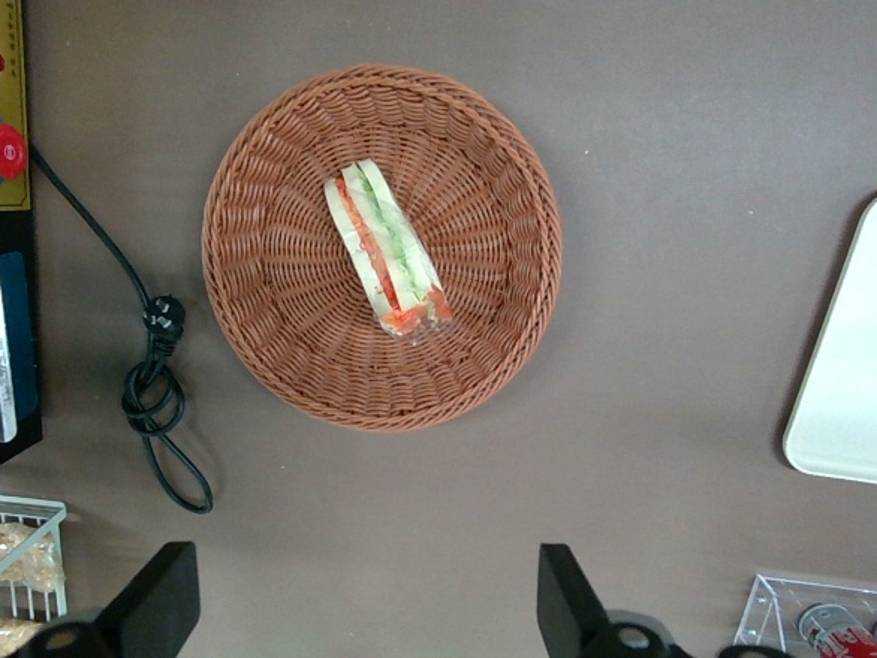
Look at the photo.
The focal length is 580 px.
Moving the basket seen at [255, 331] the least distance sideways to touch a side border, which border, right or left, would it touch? Left.
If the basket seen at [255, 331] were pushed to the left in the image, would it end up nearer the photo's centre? No.
